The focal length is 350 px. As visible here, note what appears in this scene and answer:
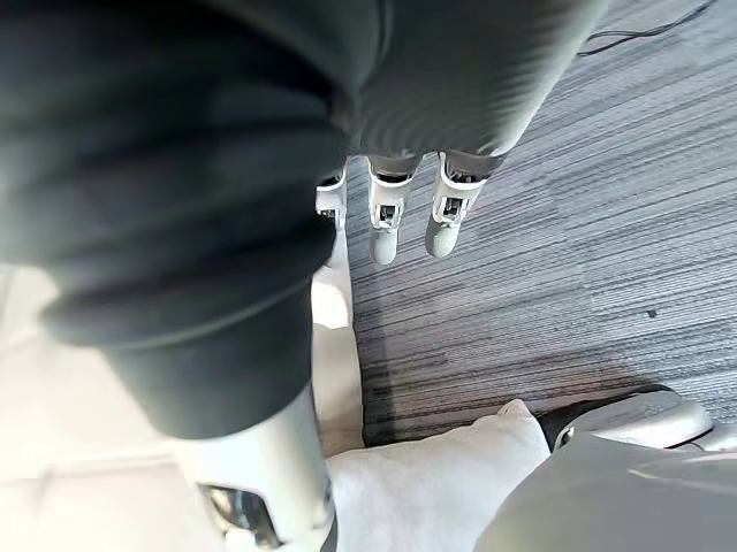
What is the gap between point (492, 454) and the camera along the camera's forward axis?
449mm

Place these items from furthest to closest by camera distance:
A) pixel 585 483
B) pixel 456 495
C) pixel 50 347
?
pixel 50 347 > pixel 456 495 > pixel 585 483

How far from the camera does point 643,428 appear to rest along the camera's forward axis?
46.6 cm

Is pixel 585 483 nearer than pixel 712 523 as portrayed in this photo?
No

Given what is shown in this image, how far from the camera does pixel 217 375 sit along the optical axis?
0.061m

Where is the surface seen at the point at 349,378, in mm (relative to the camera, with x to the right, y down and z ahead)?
(-20, 175, 679)

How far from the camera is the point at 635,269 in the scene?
20.58 inches

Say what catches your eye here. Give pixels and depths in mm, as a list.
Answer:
- grey cushion (437, 489): 385 mm

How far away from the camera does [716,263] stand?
478mm

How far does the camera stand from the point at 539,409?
1.772 ft

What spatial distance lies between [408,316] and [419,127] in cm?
61.6

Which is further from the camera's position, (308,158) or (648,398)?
(648,398)

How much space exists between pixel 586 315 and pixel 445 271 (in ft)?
0.785

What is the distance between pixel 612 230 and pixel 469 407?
0.366 metres

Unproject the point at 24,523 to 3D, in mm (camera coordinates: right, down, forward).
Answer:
(-404, 283, 403)

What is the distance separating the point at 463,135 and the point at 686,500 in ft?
0.369

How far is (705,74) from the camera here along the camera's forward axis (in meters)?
0.529

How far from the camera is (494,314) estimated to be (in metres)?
0.605
